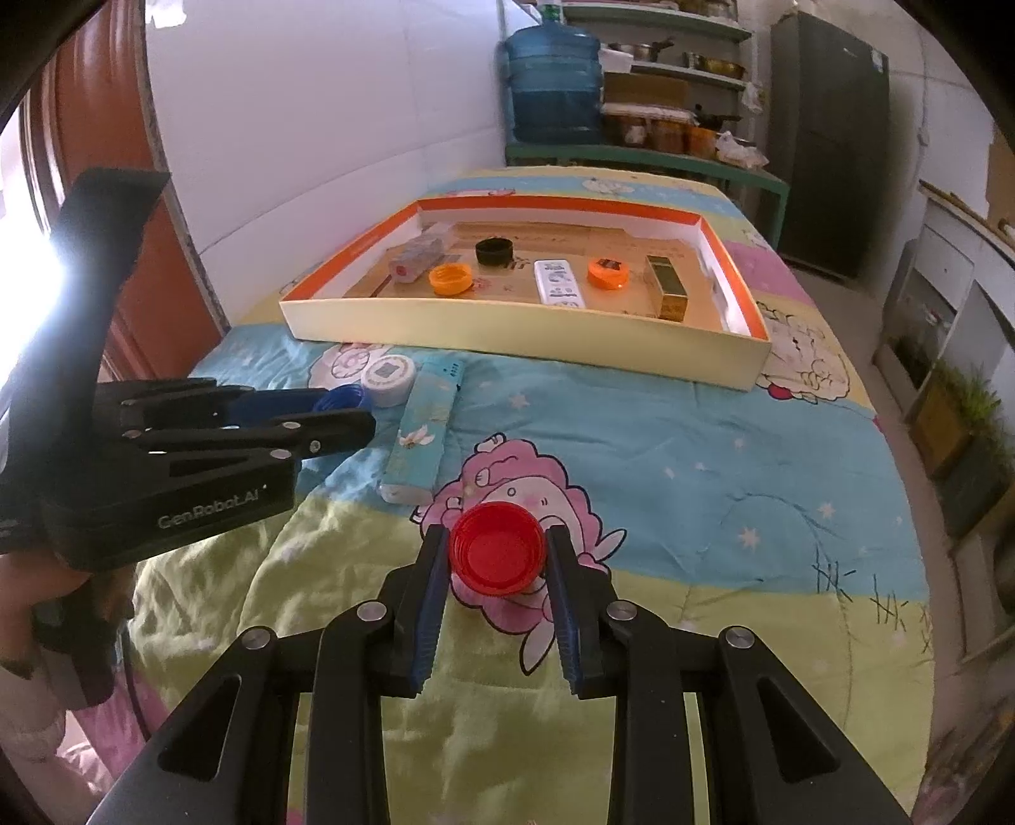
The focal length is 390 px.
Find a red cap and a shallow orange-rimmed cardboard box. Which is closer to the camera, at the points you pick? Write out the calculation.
Red cap: at (498, 551), depth: about 11.5 cm
Shallow orange-rimmed cardboard box: at (731, 356), depth: about 17.1 cm
Comparison: 11.5 < 17.1
Closer: red cap
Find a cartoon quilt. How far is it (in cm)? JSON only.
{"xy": [759, 508], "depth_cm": 13.7}
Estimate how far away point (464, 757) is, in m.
0.089
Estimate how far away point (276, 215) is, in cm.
30.3
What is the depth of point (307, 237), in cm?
35.4
